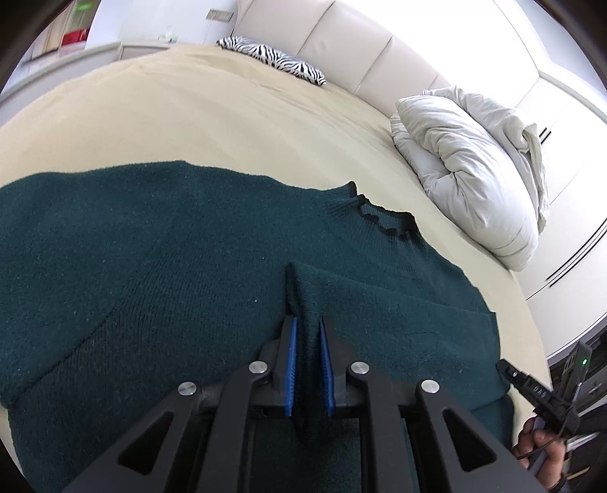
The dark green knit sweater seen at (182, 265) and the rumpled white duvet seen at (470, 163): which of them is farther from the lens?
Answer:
The rumpled white duvet.
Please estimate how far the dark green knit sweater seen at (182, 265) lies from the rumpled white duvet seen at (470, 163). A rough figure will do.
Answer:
55 cm.
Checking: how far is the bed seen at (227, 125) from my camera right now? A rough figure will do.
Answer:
20 cm.
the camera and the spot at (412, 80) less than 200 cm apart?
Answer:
Yes.
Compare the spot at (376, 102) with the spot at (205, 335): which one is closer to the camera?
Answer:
The spot at (205, 335).
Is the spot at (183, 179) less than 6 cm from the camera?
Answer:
No.
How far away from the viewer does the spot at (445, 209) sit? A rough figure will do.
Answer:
46 cm.
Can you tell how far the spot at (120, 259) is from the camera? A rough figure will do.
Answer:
8 cm.
